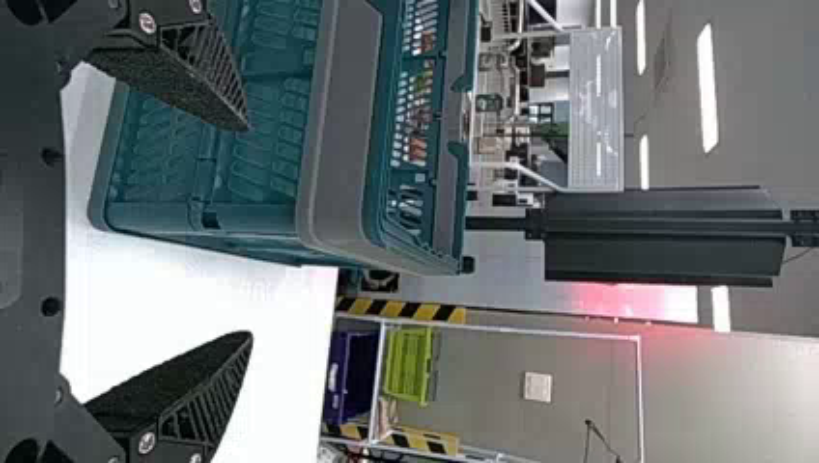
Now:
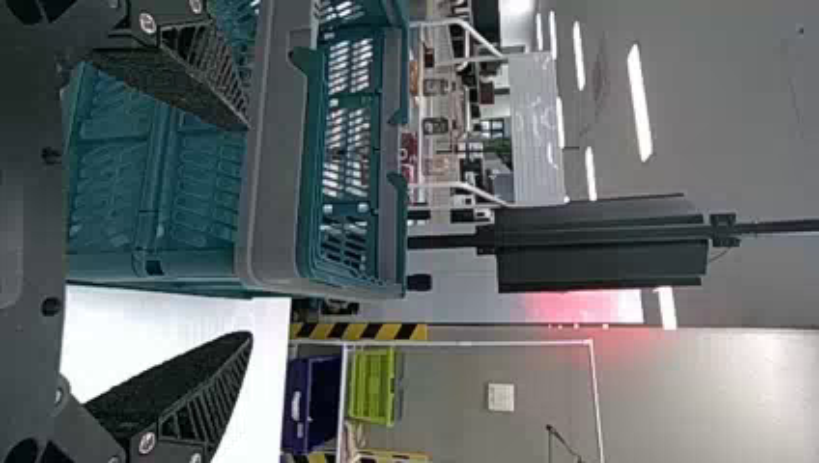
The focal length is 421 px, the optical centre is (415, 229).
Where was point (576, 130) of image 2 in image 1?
[633, 116]
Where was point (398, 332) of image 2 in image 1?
[436, 313]
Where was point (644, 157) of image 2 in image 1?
[707, 148]
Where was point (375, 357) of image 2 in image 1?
[412, 336]
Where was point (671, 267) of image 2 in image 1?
[740, 265]
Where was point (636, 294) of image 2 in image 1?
[690, 291]
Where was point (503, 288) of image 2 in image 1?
[550, 276]
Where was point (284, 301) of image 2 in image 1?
[332, 271]
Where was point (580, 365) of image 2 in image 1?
[625, 361]
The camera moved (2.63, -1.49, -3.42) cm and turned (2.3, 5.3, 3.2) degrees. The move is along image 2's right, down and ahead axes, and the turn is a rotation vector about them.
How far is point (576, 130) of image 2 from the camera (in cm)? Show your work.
Same point in image 1: (633, 116)
Lens distortion: small
Corrected for the turn = (633, 116) rotated by (-2.3, -5.3, -3.2) degrees = (578, 128)
Shift in x = 578 - 576 = 2 px, too small to triangulate
Depth ≈ 654.3 cm
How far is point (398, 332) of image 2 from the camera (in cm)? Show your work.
Same point in image 1: (436, 313)
Lens distortion: small
Corrected for the turn = (436, 313) rotated by (-2.3, -5.3, -3.2) degrees = (402, 330)
Shift in x = 402 - 398 = 4 px, too small to triangulate
Depth ≈ 224.1 cm
